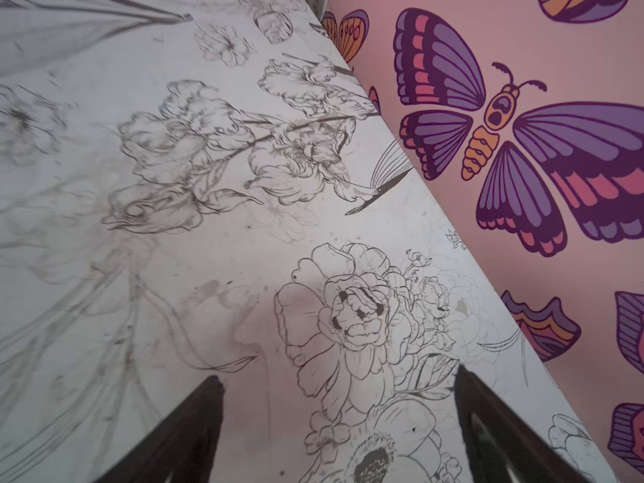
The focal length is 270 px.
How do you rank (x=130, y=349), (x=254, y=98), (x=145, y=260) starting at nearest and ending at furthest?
(x=130, y=349)
(x=145, y=260)
(x=254, y=98)

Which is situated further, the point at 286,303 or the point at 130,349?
the point at 286,303

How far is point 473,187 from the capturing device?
0.277 metres

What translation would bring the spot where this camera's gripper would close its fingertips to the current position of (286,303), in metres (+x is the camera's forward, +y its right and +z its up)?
(0.083, -0.029, 0.012)

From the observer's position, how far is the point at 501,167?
24.7 cm

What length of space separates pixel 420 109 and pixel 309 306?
10.14 inches

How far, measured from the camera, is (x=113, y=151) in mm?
190

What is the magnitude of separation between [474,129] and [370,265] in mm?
176

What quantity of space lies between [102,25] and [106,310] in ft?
0.759

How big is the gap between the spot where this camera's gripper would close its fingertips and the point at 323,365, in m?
0.075

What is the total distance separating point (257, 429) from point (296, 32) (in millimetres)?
368

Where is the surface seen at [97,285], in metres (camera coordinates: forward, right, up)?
(0.154, -0.120, -0.022)

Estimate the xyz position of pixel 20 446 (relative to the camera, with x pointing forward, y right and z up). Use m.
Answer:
(0.122, -0.123, -0.078)

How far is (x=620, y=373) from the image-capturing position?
20.8 cm

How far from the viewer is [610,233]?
193 mm

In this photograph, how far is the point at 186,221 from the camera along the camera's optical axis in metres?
0.183

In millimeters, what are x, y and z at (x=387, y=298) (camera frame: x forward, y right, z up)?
(201, 49, -40)

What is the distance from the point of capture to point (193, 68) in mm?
246

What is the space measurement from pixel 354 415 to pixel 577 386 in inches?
9.07

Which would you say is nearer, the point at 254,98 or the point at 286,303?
the point at 286,303

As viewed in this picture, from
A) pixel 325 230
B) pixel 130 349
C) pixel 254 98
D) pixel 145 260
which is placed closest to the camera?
pixel 130 349

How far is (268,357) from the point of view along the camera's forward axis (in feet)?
0.530

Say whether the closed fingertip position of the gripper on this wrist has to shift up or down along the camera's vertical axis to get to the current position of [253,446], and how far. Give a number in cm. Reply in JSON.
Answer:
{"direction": "down", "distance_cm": 4.8}

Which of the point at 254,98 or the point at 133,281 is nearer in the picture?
the point at 133,281

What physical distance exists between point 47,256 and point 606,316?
1.258 feet

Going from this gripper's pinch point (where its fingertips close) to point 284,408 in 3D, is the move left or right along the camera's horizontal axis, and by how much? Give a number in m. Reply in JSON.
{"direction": "left", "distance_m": 0.027}

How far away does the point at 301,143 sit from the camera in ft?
0.802
